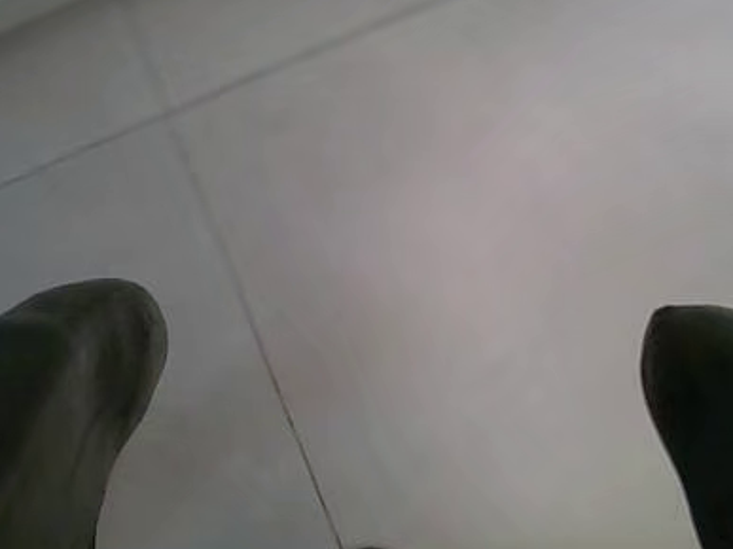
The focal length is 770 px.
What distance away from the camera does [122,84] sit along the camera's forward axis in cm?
66.4

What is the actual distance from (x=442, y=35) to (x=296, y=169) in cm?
17.1

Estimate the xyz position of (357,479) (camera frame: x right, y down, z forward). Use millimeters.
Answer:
(-8, 169, 638)

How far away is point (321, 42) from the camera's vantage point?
65.6 cm

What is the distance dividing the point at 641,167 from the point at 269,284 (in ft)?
1.070

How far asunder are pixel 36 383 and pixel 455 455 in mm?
595

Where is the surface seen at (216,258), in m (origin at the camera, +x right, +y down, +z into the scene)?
(-0.128, -0.014, 0.650)

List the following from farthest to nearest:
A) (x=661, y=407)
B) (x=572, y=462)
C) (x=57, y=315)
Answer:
(x=572, y=462)
(x=661, y=407)
(x=57, y=315)

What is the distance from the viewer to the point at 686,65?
0.650 metres

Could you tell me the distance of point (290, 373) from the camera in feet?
2.113

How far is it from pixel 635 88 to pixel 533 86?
3.37 inches

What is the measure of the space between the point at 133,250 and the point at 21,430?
2.029 ft

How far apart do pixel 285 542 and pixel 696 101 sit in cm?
50.3

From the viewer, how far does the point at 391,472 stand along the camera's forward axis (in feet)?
2.093

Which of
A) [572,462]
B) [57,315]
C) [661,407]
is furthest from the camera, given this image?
[572,462]

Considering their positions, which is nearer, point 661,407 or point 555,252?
point 661,407

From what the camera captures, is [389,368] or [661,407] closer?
[661,407]

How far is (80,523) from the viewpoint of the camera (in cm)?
7.9

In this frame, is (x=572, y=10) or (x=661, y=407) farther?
(x=572, y=10)

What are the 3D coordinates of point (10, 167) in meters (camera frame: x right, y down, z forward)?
(-0.322, -0.097, 0.679)

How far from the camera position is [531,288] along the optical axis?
642 mm

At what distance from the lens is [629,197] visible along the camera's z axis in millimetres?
644

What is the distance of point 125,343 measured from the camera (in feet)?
0.297
